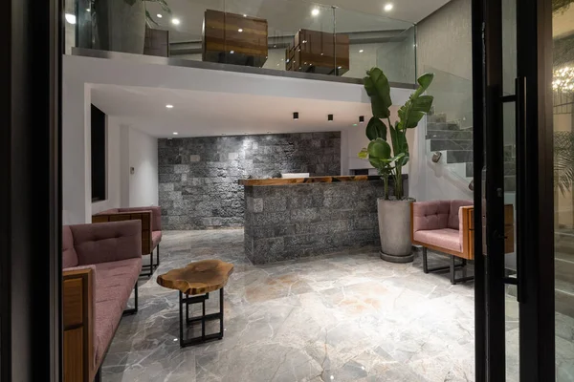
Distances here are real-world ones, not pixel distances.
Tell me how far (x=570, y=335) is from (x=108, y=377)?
2259 millimetres

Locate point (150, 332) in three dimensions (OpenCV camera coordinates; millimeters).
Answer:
(-1082, 1127, 2137)

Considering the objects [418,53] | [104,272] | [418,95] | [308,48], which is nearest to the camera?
[104,272]

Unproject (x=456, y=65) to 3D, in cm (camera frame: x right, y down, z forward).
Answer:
(277, -205, 439)

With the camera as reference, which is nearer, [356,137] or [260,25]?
[260,25]

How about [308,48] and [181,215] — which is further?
[181,215]

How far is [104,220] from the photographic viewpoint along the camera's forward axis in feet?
10.3

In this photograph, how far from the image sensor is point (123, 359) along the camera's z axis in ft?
5.96

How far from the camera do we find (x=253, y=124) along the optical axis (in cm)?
549

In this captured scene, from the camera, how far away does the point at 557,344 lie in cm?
82

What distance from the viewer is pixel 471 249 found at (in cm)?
290

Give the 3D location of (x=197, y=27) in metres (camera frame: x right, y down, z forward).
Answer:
(-1.22, -2.25, 3.69)

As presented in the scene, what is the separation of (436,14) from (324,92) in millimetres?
3089

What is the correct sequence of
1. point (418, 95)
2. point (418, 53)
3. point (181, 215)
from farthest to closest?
point (181, 215), point (418, 53), point (418, 95)

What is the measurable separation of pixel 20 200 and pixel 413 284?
3423mm

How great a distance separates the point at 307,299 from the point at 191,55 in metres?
3.30

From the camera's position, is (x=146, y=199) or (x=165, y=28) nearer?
(x=165, y=28)

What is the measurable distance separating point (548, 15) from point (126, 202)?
225 inches

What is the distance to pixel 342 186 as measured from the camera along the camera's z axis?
445cm

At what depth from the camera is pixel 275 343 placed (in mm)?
1980

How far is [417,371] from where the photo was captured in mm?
1689

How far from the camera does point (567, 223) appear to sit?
0.84 metres

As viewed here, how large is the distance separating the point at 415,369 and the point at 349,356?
1.34 feet
